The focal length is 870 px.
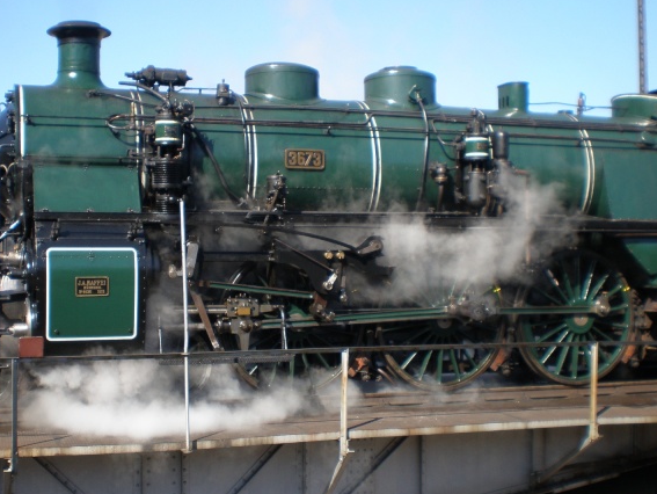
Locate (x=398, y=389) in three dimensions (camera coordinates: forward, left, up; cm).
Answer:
(927, -74, -151)

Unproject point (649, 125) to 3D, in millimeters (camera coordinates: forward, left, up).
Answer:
(10964, -3960, 1493)

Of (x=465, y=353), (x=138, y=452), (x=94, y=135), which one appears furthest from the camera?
(x=465, y=353)

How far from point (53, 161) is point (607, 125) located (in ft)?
21.3

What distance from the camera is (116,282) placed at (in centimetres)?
771

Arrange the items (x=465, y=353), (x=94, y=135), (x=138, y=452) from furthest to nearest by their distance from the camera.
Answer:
1. (x=465, y=353)
2. (x=94, y=135)
3. (x=138, y=452)

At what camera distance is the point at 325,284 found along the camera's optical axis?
884 centimetres

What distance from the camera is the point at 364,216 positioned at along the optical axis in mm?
9089

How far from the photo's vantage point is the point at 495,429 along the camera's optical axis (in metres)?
7.71

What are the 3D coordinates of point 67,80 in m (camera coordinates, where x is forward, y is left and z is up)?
(8.70, 2.61, 1.67)

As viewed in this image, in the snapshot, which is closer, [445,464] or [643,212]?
[445,464]

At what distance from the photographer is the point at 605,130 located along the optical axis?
34.9 feet

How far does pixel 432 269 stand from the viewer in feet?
31.0

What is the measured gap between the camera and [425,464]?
26.4 ft

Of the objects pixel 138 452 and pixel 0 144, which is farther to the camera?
pixel 0 144

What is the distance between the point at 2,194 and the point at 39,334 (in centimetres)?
190

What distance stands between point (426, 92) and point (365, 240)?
2193 mm

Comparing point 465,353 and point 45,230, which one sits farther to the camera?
point 465,353

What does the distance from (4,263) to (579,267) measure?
6285 mm

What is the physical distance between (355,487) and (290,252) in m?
2.40

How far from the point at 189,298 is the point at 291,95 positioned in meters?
2.64

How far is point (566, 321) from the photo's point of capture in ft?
32.7

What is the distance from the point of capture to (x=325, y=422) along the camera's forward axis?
7.61 meters
